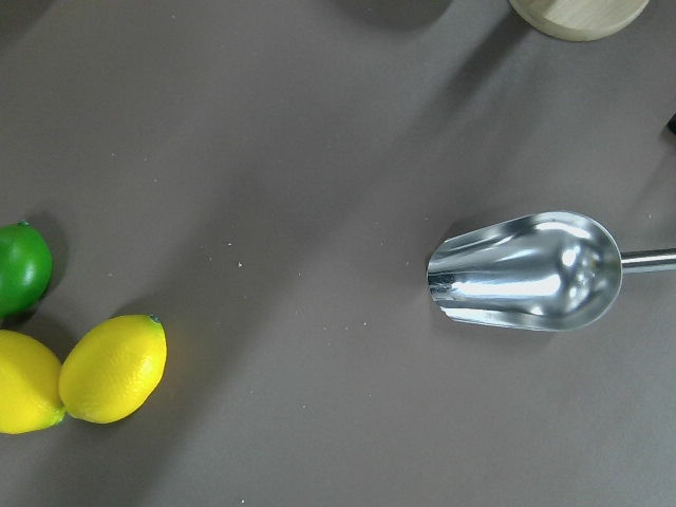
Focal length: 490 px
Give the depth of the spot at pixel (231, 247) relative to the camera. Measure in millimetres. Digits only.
414

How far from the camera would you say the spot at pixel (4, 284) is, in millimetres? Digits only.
361

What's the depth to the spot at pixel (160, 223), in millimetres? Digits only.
411

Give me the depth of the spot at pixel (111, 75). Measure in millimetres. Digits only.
411

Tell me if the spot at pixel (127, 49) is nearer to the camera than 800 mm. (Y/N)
Y

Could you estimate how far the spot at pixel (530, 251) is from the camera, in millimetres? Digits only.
404

